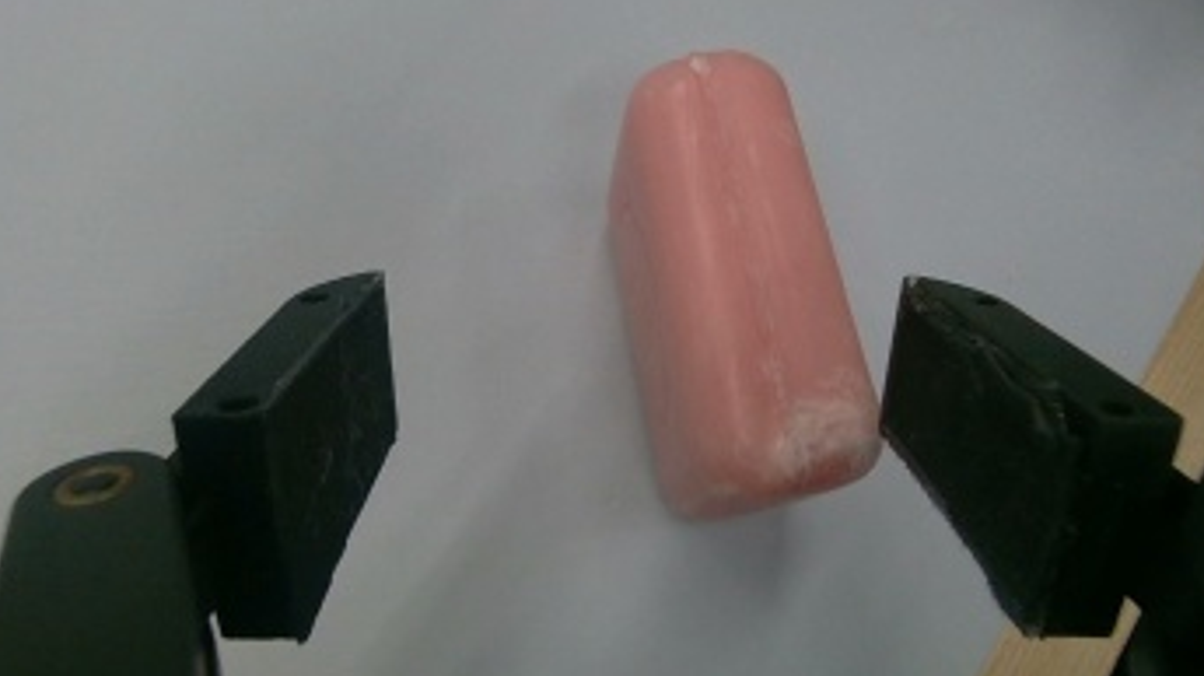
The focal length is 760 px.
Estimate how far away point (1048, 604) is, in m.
0.076
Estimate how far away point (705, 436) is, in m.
0.118
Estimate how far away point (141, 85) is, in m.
0.186
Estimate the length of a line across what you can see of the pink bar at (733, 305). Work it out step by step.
Physical span ≈ 7.7 cm
Opposite edges: (673, 65), (782, 500)
Apparent span = √((782 - 673)² + (500 - 65)²) = 448 px
